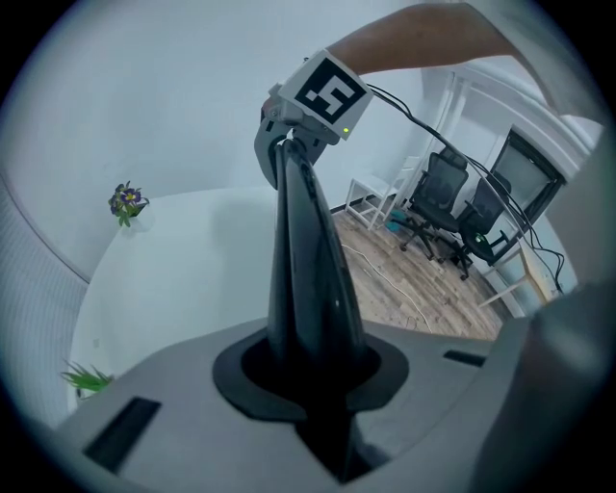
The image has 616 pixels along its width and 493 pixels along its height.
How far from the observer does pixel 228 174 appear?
28.88 inches

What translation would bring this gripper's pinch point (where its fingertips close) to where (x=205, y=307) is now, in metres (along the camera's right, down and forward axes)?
(-0.185, 0.059, 0.104)

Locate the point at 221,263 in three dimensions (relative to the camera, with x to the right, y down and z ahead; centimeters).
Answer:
(-17.4, 4.0, 27.5)

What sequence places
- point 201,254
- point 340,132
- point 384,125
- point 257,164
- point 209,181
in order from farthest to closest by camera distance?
1. point 384,125
2. point 257,164
3. point 209,181
4. point 201,254
5. point 340,132

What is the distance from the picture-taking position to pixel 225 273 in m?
0.261

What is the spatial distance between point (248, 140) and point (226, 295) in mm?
806

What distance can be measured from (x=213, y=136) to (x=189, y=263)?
669mm

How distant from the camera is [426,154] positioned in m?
1.356

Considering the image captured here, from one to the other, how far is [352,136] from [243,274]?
1.347 meters

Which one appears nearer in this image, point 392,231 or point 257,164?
point 257,164

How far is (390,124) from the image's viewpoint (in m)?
1.150

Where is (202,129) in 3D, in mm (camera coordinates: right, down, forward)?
(-487, -544, 490)

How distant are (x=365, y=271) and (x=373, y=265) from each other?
12.6 centimetres

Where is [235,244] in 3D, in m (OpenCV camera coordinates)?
(-0.160, 0.000, 0.311)

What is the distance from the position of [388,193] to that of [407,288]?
89.7cm

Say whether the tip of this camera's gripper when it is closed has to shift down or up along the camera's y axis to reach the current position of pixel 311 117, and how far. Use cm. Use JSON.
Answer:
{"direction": "up", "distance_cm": 20.3}

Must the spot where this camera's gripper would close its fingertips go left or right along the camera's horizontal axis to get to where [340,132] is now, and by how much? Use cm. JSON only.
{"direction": "right", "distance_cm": 3.3}

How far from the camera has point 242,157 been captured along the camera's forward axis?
2.336 feet

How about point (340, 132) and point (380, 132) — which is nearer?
point (340, 132)

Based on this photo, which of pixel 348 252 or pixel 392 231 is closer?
pixel 348 252

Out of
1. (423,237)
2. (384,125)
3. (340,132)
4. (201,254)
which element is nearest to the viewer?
(340,132)

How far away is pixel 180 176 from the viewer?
568 millimetres

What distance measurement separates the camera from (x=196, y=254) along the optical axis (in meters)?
0.281

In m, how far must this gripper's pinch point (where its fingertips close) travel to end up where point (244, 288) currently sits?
0.184

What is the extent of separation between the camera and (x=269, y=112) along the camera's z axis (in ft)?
0.445

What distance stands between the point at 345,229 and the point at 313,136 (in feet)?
4.660

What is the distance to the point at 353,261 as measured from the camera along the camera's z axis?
1271mm
